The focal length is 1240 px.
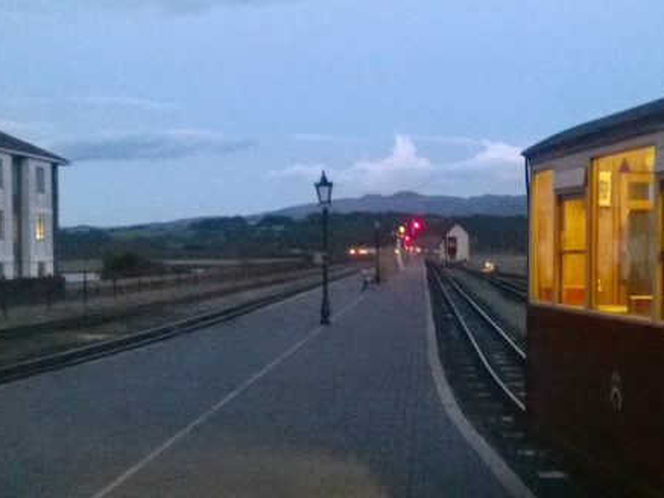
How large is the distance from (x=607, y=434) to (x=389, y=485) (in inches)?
104

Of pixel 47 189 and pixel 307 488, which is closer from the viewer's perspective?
pixel 307 488

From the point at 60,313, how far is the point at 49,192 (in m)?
30.1

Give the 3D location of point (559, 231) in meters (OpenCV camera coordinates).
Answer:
(1.96, -0.15, 10.62)

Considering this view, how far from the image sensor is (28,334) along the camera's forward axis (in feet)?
105

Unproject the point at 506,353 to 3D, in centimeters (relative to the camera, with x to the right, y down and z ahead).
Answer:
(378, 225, 2660)

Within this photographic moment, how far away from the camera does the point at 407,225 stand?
196 ft

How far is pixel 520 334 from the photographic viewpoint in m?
32.1

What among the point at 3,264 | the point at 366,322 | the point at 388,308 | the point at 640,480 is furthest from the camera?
the point at 3,264

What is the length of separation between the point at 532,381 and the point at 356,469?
6.15 ft

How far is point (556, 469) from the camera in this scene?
1205 centimetres

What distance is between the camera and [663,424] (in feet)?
25.2

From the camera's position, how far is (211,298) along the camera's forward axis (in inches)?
2076

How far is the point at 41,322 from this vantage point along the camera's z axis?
35.4 meters

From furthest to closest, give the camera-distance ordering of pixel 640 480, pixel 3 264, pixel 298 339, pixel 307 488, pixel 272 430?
pixel 3 264
pixel 298 339
pixel 272 430
pixel 307 488
pixel 640 480

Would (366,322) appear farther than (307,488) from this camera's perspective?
Yes

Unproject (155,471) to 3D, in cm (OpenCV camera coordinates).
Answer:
(-166, 210, 1166)

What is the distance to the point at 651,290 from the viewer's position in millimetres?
8199

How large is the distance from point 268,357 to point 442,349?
4662 mm

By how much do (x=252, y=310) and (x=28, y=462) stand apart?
31553 millimetres

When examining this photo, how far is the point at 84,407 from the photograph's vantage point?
1692 centimetres

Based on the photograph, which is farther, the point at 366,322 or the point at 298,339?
the point at 366,322

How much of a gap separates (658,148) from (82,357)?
62.1ft
